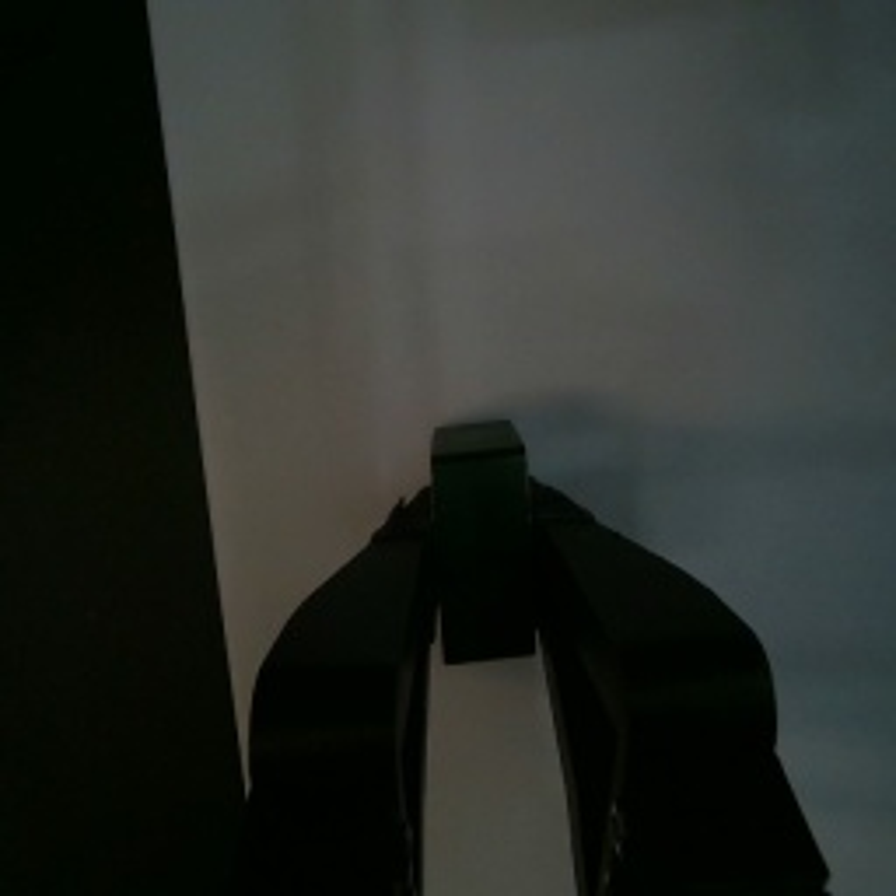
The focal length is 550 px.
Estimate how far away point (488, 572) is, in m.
0.116
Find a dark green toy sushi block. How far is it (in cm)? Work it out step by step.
Pixel: (481, 491)
Endpoints: (436, 543), (530, 540)
Span in the image = √((530 − 436)² + (543 − 540)²) = 94 px
True span ≈ 2.0 cm
Distance from the camera = focal length × true span / span in the image = 550 × 2.0 / 94 = 11.7 cm
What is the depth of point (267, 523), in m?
0.157
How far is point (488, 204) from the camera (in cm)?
14.1
